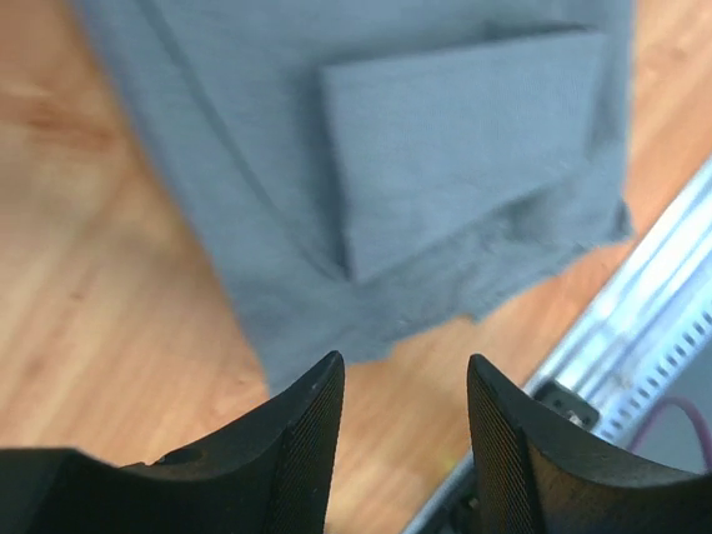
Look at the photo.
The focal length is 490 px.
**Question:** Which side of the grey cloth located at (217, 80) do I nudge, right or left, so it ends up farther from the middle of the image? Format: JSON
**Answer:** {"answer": "right"}

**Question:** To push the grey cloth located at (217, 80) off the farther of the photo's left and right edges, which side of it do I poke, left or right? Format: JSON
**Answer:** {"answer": "left"}

